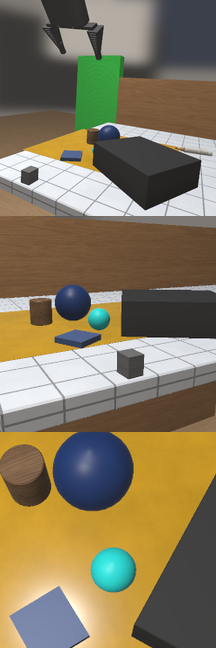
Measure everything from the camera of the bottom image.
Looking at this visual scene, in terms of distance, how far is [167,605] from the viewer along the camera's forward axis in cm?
32.8

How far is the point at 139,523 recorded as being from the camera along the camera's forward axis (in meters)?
0.42

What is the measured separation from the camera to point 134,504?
0.43 metres

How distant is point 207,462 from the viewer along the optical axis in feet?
1.45

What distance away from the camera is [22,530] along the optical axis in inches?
16.46
